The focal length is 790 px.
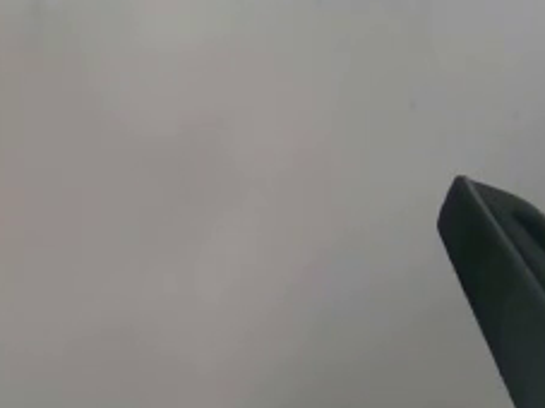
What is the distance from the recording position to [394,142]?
328 millimetres

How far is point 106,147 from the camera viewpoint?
0.300 meters

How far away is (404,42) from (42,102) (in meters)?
0.133

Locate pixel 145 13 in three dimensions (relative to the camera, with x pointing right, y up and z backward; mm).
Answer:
(-45, 65, -267)

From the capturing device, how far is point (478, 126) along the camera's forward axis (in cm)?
33.1

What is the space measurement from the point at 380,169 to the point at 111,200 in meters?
0.110

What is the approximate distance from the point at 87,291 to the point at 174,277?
4.0cm

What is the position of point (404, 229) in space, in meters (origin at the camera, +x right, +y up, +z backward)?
(0.054, -0.012, -0.361)

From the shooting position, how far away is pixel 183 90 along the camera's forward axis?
29.1 centimetres

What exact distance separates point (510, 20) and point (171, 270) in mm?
165

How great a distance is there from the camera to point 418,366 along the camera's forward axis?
0.431 m

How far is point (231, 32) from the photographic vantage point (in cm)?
27.9

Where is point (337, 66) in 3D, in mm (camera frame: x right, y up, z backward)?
(21, 50, -299)

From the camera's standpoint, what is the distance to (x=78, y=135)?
0.293 m

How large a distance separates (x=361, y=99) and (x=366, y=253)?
0.276 ft

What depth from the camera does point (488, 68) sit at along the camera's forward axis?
0.314 meters

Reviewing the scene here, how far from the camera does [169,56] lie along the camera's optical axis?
11.01 inches
